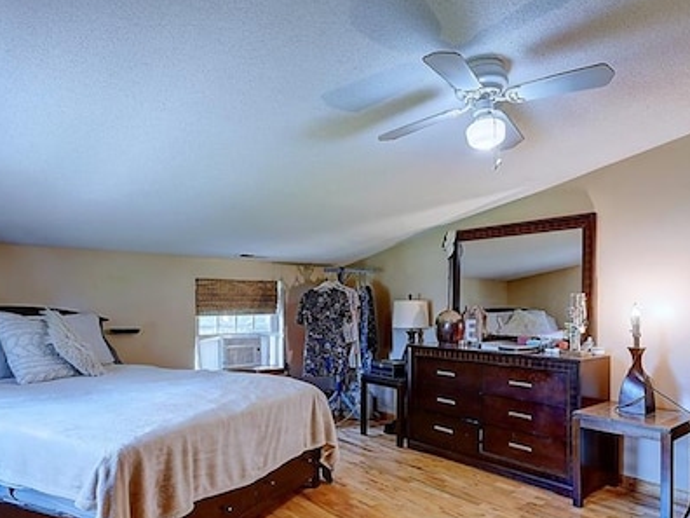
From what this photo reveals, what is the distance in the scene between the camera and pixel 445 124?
2717 millimetres

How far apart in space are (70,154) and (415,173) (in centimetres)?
192

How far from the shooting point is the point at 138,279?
464 centimetres

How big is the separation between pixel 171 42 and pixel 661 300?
3156 mm

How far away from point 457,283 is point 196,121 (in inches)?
111

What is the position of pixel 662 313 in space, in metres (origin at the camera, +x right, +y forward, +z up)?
(2.11, 3.18, -0.36)

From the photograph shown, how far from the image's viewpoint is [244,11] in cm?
176

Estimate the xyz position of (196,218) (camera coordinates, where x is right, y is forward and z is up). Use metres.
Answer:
(-1.05, 3.83, 0.27)

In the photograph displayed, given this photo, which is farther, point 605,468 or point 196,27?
point 605,468

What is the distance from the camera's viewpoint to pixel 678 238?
315cm

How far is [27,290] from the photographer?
405 centimetres

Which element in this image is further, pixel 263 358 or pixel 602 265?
pixel 263 358

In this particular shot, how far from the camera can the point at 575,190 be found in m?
3.73

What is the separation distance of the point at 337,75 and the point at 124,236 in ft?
8.56

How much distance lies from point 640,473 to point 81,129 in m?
3.81

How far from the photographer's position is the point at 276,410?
2906mm

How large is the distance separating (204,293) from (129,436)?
2990 mm

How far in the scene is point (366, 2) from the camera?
1.75 meters

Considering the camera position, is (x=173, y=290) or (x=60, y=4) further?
(x=173, y=290)

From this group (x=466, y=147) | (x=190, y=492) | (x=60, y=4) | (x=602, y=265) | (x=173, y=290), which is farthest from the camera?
(x=173, y=290)

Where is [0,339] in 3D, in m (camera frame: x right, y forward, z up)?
(-2.12, 3.38, -0.52)

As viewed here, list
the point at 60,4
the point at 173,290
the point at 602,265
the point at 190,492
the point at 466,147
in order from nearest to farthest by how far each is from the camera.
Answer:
1. the point at 60,4
2. the point at 190,492
3. the point at 466,147
4. the point at 602,265
5. the point at 173,290

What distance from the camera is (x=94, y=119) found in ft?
7.73
